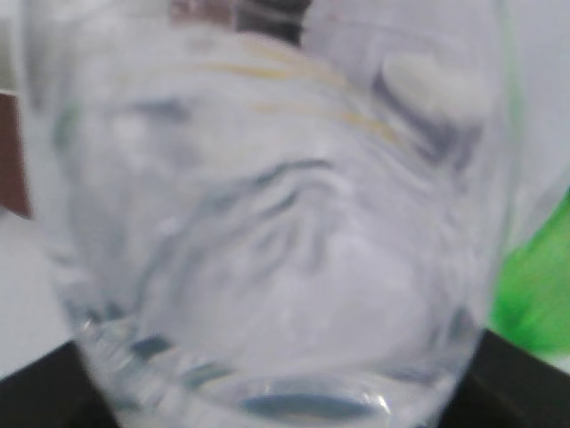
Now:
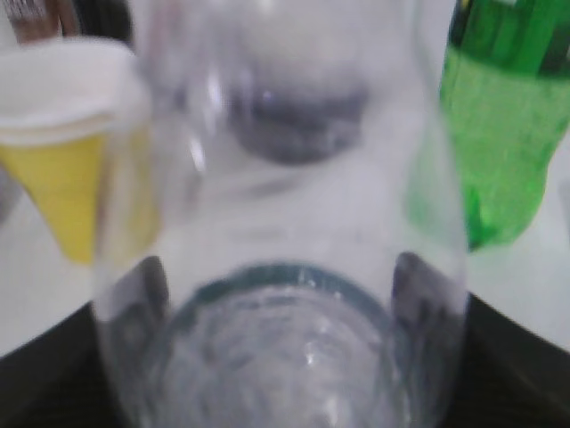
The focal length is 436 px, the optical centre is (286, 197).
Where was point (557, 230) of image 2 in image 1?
out of view
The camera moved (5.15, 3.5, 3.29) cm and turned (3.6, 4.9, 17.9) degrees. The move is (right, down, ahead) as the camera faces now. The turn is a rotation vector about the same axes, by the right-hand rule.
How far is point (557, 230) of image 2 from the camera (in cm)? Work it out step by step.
In image 1: out of view, so can't triangulate
Estimated depth ≈ 18.0 cm
